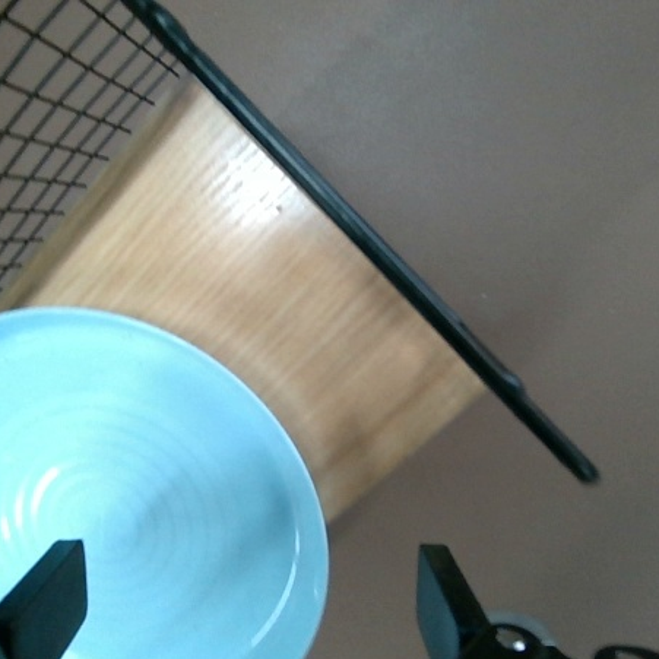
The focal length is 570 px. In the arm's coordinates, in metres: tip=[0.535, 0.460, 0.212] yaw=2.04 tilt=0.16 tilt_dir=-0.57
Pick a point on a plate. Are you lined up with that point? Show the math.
Plate: pixel (43, 427)
Where the gripper would land: (281, 487)
Error right in the image ≈ -0.096 m
Error up in the image ≈ 0.019 m
Image right, in the arm's axes = (cos(yaw), sin(yaw)) = (cos(2.04), sin(2.04)) = (-0.452, 0.892)
Image up, in the arm's axes = (-sin(yaw), cos(yaw)) = (-0.892, -0.452)
Move = error right × image right + error up × image up = -0.096 × (-0.452, 0.892) + 0.019 × (-0.892, -0.452) = (0.026, -0.094) m
Target = tip + move = (0.535, 0.460) + (0.026, -0.094) = (0.561, 0.366) m
Distance to move = √(0.026² + (-0.094)²) = 0.098 m
Lined up (within 0.02 m)? 0.098 ≥ 0.02, so no
